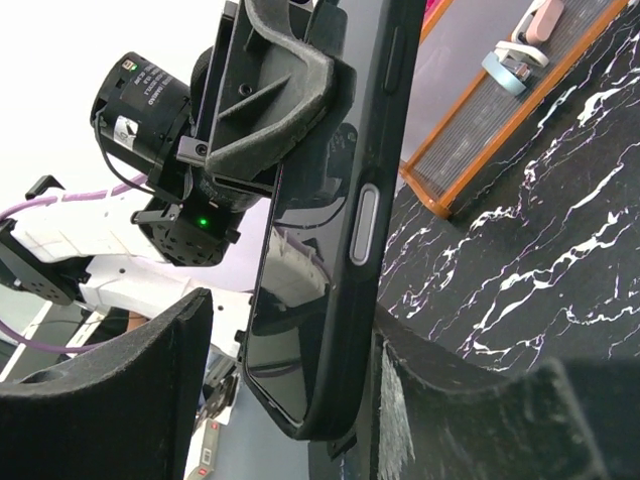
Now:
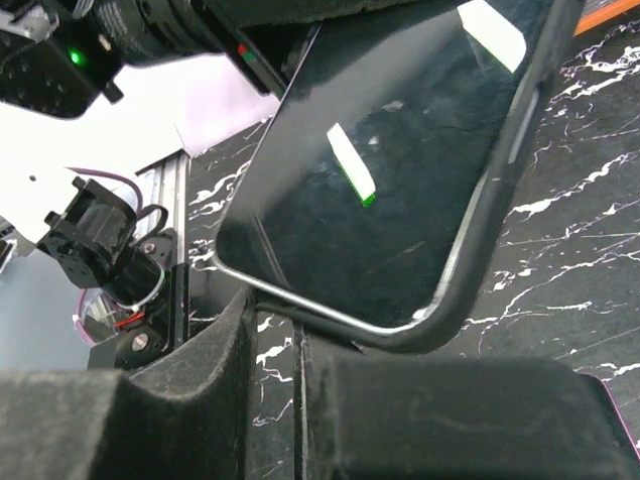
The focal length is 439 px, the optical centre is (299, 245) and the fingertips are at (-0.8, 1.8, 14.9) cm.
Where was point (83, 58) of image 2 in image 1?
[207, 221]
